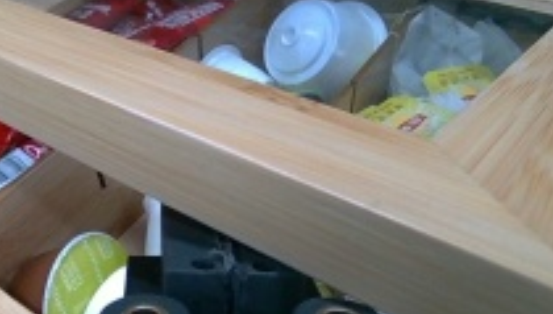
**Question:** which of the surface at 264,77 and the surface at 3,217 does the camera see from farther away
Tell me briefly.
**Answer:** The surface at 264,77, I'd say.

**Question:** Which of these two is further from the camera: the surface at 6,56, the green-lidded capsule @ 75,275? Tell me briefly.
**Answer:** The green-lidded capsule @ 75,275 is the more distant one.

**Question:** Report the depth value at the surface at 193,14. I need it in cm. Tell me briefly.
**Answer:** 26.3 centimetres from the camera.

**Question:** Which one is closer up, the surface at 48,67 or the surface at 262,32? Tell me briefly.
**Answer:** The surface at 48,67 is in front.

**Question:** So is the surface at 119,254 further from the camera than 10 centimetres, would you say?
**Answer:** yes

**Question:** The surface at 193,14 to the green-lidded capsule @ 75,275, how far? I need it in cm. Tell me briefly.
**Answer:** 13.7 centimetres

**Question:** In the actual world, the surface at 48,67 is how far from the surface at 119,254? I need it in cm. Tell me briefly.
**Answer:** Best guess: 10.9 centimetres.

